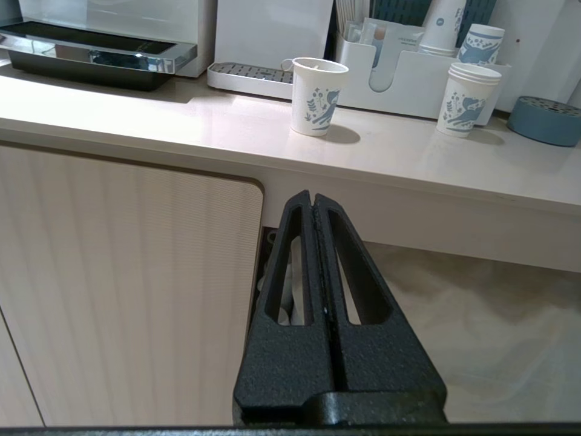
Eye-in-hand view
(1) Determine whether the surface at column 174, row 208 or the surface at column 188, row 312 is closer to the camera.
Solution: surface at column 174, row 208
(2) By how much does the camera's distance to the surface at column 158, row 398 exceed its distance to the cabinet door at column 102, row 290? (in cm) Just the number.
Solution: 15.3
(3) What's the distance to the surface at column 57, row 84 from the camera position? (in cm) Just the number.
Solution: 57.3
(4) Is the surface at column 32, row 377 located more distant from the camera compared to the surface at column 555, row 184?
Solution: Yes.
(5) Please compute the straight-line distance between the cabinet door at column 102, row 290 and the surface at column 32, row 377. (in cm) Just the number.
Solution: 30.8
